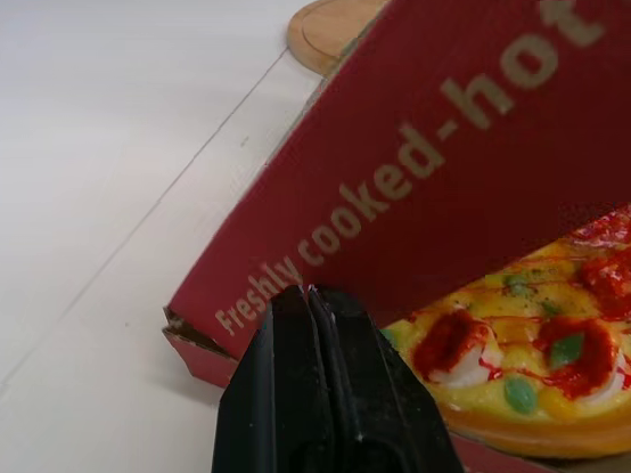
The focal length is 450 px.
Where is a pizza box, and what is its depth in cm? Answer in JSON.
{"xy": [462, 143], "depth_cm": 7.3}
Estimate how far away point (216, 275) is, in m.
0.125
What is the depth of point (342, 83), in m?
0.077
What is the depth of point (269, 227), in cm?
10.1
